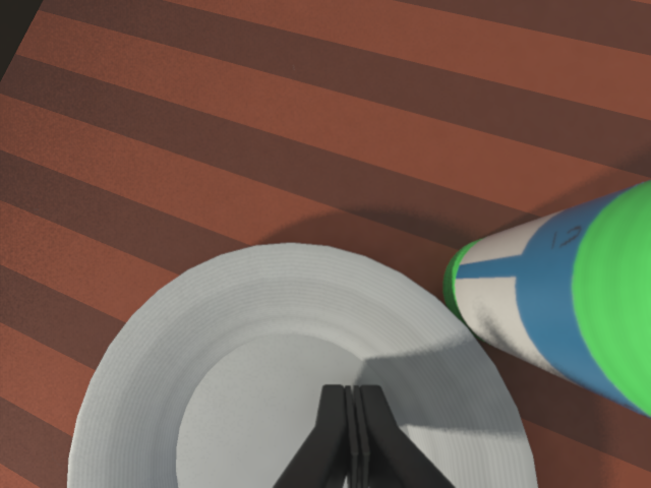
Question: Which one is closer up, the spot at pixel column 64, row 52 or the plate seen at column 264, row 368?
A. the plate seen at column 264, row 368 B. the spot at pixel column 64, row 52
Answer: A.

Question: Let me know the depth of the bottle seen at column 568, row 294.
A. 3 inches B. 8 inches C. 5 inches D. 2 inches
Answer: D.

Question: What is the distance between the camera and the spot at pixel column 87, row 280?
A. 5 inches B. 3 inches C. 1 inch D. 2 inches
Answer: A.

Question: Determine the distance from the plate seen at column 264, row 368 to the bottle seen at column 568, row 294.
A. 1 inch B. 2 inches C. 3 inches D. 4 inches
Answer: D.

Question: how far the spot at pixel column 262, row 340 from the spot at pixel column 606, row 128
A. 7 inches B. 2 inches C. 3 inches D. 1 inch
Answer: A.

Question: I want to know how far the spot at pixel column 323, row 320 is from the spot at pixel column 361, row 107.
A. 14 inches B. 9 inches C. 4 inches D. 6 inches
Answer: C.

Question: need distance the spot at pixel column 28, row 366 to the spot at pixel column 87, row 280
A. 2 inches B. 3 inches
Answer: A.

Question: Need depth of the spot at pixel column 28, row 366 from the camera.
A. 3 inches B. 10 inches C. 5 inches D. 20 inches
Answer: C.

